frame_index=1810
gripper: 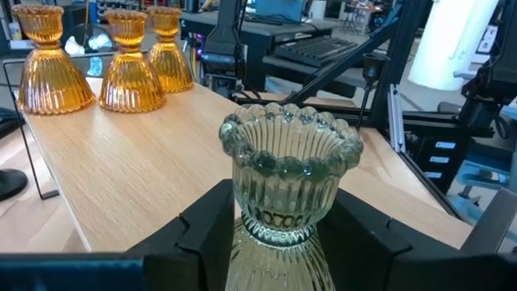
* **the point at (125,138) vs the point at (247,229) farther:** The point at (125,138).
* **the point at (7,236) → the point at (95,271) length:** 15.5 inches.
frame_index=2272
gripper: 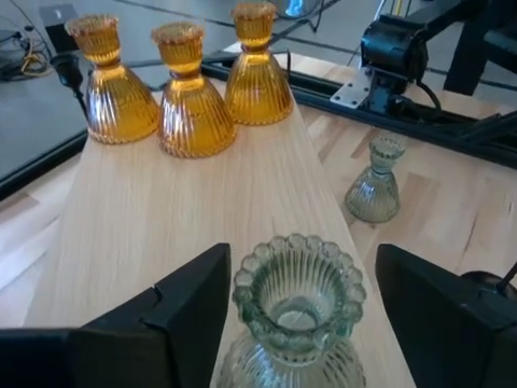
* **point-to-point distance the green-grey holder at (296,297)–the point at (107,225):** 6.9 inches.
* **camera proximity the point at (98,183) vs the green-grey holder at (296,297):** The green-grey holder at (296,297).
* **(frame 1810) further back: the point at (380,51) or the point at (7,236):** The point at (380,51).
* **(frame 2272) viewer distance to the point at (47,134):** 86.4 inches.
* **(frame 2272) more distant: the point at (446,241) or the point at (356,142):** The point at (356,142).
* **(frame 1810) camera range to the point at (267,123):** 3.7 inches.
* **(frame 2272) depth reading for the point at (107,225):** 9.6 inches.
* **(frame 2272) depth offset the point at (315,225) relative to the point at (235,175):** -1.6 inches.
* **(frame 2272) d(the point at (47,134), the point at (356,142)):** 87.1 inches.
